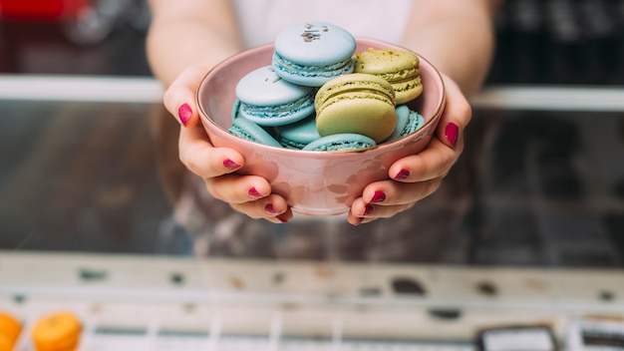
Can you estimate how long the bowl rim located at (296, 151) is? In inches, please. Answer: Roughly 5.5 inches.
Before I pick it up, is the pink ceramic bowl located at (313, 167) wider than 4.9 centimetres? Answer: Yes
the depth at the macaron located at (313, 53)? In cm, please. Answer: Its depth is about 57.4 centimetres.
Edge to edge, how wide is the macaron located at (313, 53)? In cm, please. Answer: About 4.8 centimetres.
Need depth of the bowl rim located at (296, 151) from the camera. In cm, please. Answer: Estimated at 52.7 centimetres.
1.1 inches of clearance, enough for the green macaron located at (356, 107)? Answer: No
